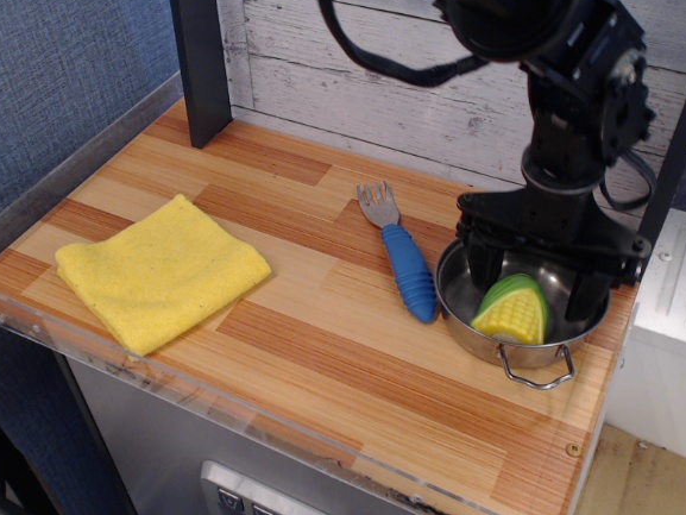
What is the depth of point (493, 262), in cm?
42.9
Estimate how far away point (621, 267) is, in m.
0.39
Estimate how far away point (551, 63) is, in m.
0.26
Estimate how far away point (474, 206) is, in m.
0.40
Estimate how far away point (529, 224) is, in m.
0.38
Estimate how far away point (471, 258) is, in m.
0.42
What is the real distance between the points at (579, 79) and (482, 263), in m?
0.16
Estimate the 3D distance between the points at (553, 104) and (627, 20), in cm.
6.4
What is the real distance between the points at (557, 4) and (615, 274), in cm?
19.5
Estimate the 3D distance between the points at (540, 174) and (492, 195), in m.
0.06
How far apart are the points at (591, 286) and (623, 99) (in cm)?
12.3
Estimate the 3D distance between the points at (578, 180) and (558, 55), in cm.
9.3
